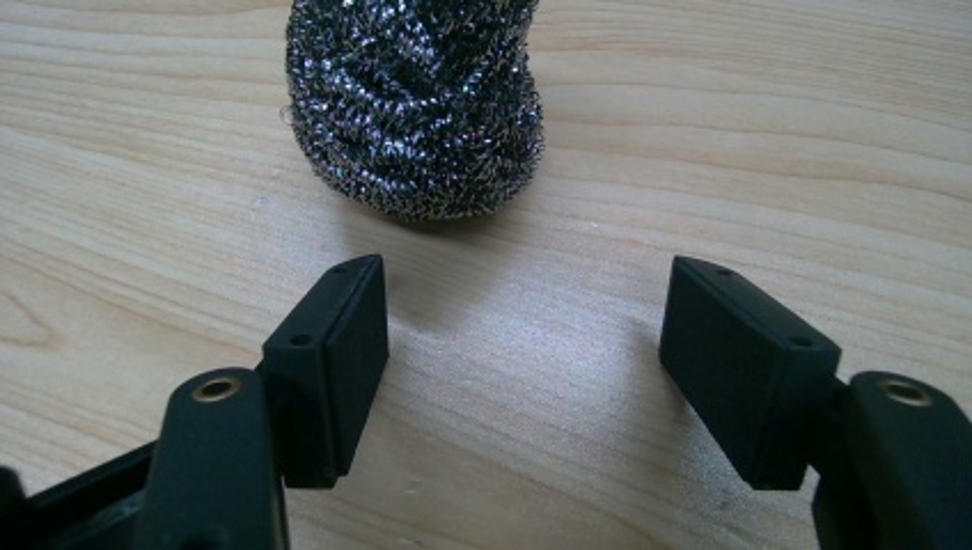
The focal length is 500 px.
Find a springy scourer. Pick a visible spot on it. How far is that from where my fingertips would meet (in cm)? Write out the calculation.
Where the fingertips would meet: pixel (524, 303), depth ~ 11.2 cm
Springy scourer: pixel (416, 115), depth ~ 8.9 cm
Ahead = object depth - fingertip depth = 8.9 - 11.2 = -2.3 cm
Right of the fingertips ~ -2.1 cm
Down from the fingertips ~ -3.5 cm
Distance = sqrt(ahead**2 + right**2 + down**2) = sqrt((-2.3)**2 + (-2.1)**2 + (-3.5)**2) = 4.7 cm
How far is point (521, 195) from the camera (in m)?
0.130
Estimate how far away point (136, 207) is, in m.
0.127
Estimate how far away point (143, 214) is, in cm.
12.6
